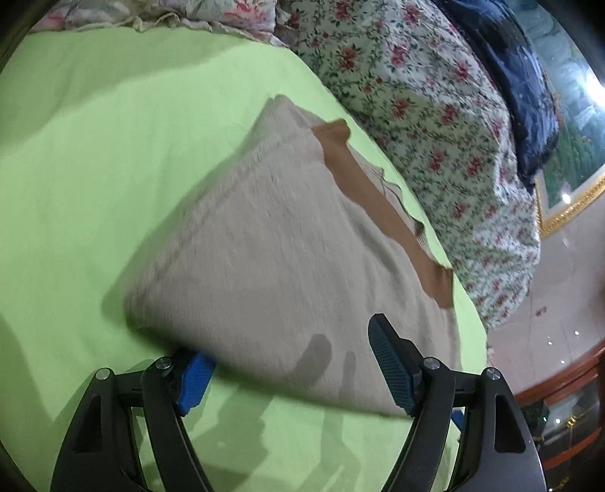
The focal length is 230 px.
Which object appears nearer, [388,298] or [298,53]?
[388,298]

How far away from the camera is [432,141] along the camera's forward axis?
38.9 centimetres

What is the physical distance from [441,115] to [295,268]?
17.42 inches

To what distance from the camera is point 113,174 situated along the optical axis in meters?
0.091

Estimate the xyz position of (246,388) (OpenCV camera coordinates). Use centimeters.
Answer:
(-2.6, 6.7, 10.1)

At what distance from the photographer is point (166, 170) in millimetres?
118

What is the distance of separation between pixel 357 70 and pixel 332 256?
386mm

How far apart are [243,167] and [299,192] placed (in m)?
0.044

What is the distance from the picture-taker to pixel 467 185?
0.421m

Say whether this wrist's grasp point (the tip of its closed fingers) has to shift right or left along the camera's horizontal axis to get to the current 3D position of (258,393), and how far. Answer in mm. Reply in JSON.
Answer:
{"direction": "left", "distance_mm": 20}

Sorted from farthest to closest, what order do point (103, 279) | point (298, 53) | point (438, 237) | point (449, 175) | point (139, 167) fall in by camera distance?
1. point (438, 237)
2. point (449, 175)
3. point (298, 53)
4. point (139, 167)
5. point (103, 279)

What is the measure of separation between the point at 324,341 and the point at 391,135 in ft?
1.462

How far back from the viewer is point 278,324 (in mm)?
112

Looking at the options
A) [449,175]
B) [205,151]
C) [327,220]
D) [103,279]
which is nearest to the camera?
[103,279]

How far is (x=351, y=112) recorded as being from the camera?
1.302 feet

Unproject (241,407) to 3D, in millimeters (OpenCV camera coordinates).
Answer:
(-28, 75, 94)

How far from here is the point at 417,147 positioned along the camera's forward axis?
0.409 m

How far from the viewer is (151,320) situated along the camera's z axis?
0.076 m

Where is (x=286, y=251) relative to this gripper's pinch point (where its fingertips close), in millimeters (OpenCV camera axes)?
(-7, -36, 2)

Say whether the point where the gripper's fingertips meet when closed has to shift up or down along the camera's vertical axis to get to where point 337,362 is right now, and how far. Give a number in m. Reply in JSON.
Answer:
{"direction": "down", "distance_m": 0.032}

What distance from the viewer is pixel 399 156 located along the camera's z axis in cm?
43.3

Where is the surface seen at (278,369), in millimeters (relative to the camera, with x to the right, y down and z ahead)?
(-10, 56, 103)

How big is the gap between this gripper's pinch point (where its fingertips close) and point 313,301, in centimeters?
1.2

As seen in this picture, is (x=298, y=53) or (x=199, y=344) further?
(x=298, y=53)

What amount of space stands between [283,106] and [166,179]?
16.4 cm
